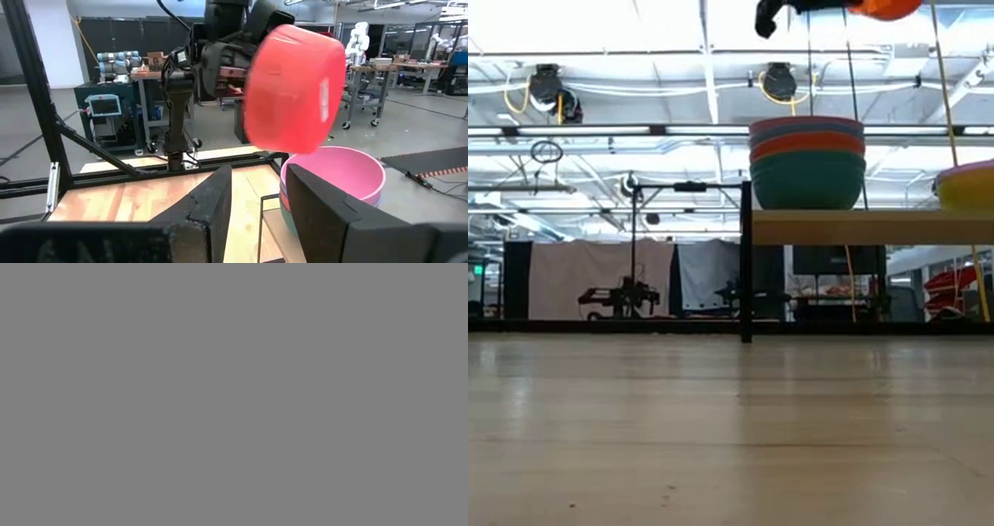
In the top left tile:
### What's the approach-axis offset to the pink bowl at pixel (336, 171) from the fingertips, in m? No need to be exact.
0.27 meters

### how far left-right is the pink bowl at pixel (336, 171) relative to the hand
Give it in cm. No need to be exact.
right by 17 centimeters

